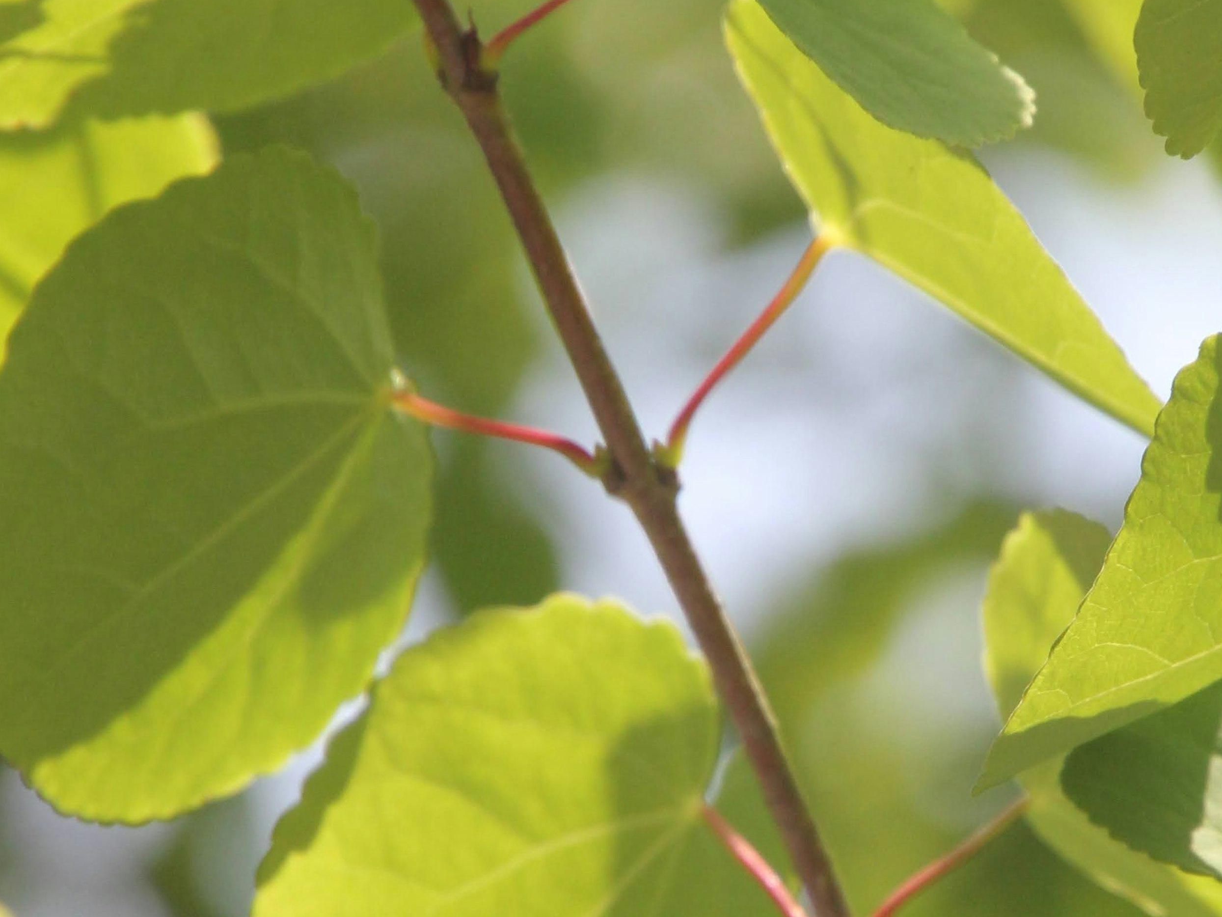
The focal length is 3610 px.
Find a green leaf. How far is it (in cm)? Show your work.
Pixel: (195, 491)
Endpoints: (121, 814), (274, 152)
Size in the image = √((274 − 121)² + (814 − 152)²) = 679 px
Physical size ≈ 4.4 cm
Distance from the camera = focal length × physical size / size in the image = 3610 × 4.4 / 679 = 23.4 cm
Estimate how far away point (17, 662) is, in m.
0.230
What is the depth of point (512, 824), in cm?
24.9
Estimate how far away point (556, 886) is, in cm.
25.1
